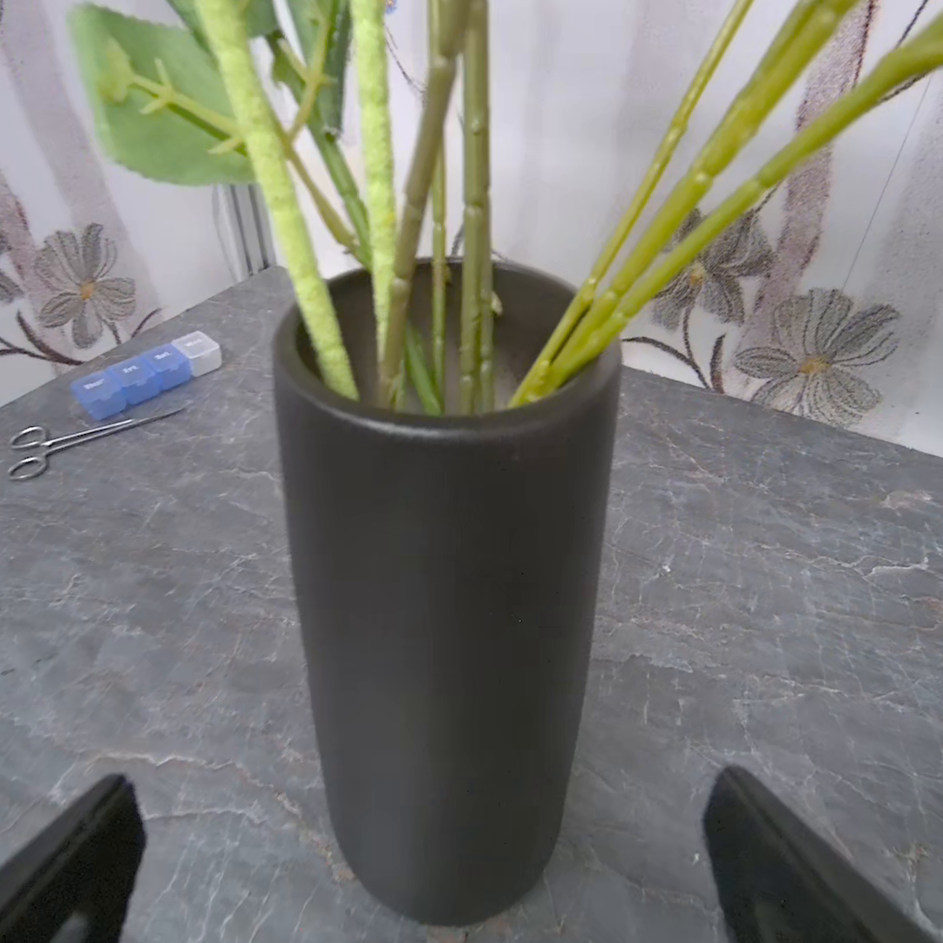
Q1. Suppose the photo is turned upside down. Does the fuzzy green stem at (315, 312) end up nearer the bottom than the black vase at (443, 516)?
A1. yes

Q2. Scanning this photo from top to bottom, which of the fuzzy green stem at (315, 312) or the black vase at (443, 516) do you reach last?
A2. the black vase

